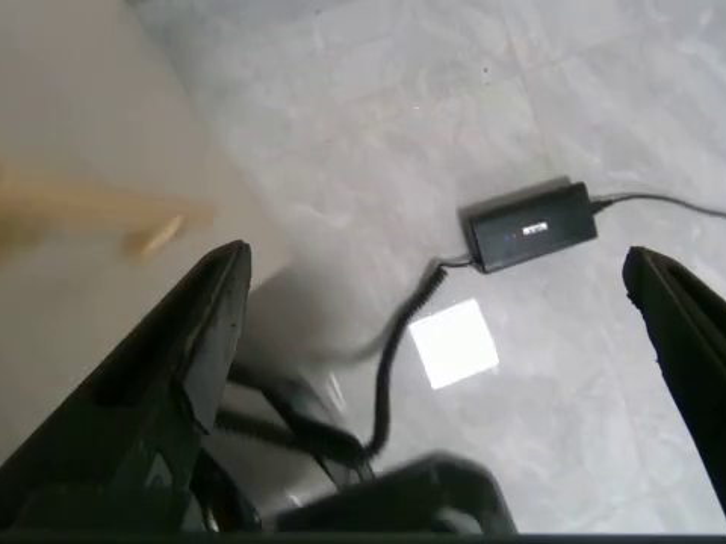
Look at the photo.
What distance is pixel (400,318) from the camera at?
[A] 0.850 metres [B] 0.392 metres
A
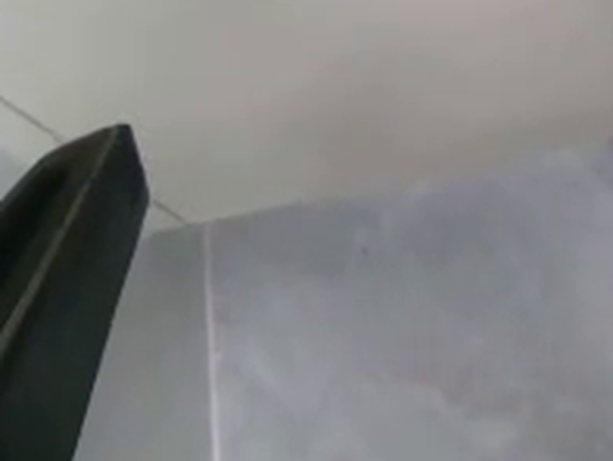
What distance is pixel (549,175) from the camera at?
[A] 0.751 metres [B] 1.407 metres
A
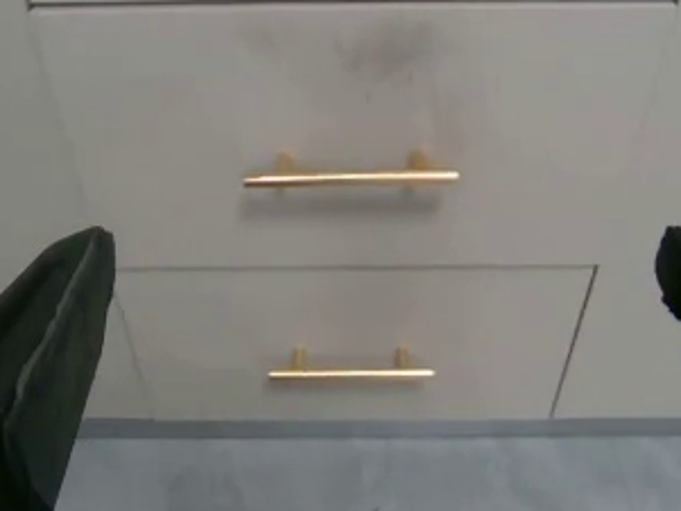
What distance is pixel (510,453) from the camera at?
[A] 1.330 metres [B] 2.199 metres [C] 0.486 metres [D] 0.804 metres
D
